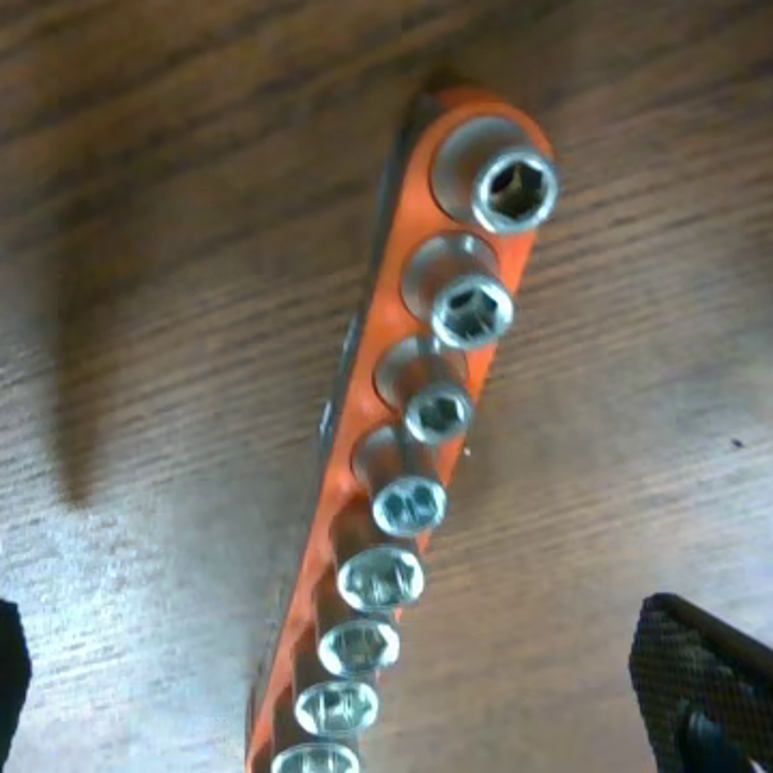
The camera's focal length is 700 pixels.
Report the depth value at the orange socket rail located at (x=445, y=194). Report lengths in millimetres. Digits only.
74
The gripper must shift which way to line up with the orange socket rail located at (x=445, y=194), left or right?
right
